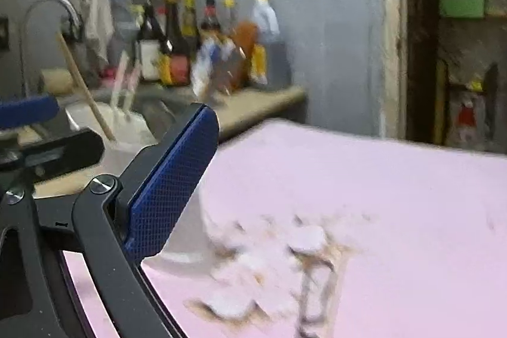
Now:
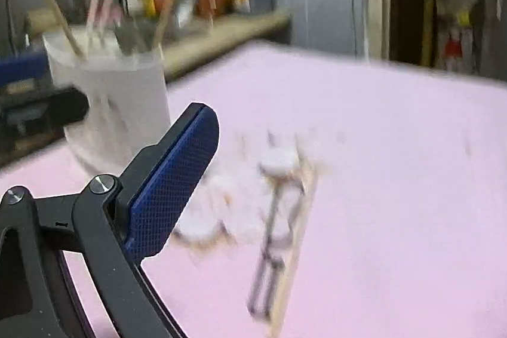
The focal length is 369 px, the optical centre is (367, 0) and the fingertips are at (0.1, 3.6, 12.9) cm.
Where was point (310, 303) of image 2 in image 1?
out of view
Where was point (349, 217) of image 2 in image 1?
[380, 294]
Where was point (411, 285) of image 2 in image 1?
out of view
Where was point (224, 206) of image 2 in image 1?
[256, 285]
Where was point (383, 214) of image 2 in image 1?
[412, 290]
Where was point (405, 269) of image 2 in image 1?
out of view
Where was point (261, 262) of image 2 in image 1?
out of view
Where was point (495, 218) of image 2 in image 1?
out of view
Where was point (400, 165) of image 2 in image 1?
[427, 242]
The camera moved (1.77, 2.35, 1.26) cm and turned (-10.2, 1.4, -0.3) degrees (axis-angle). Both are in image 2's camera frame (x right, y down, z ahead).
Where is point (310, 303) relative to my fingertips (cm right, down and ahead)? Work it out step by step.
Same point in image 1: out of view, so can't triangulate
Estimated depth: about 17.1 cm
Right of the camera: about -3.6 cm
Down from the camera: about 19.0 cm
From the fingertips = (right, down, depth) - fingertips = (-3.6, 19.0, 17.1) - (0.1, 3.6, 12.9) = (-3.7, 15.4, 4.2) cm
Would closing now pinch that exact spot? no
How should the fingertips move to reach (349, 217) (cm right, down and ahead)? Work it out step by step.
Same point in image 1: (380, 294)
Lens distortion: too large to triangulate
Estimated depth: about 25.9 cm
Right of the camera: about -1.5 cm
Down from the camera: about 17.4 cm
From the fingertips = (right, down, depth) - fingertips = (-1.5, 17.4, 25.9) - (0.1, 3.6, 12.9) = (-1.6, 13.8, 13.0) cm
Would closing now pinch that exact spot? no
